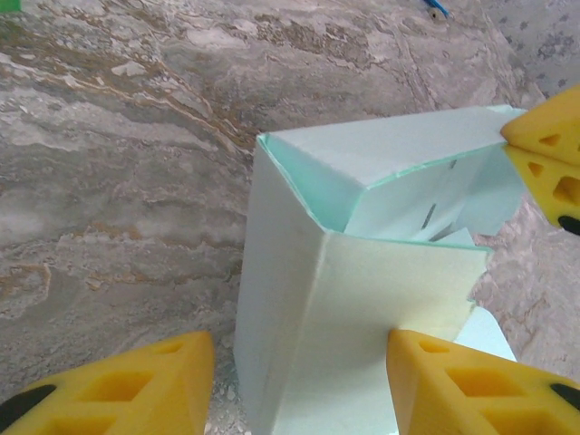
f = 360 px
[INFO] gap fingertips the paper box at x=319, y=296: 2.2cm
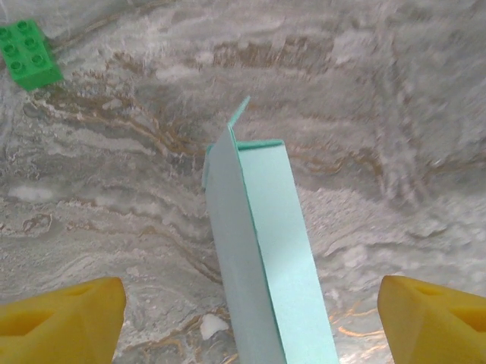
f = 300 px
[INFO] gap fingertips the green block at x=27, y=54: 26.9cm
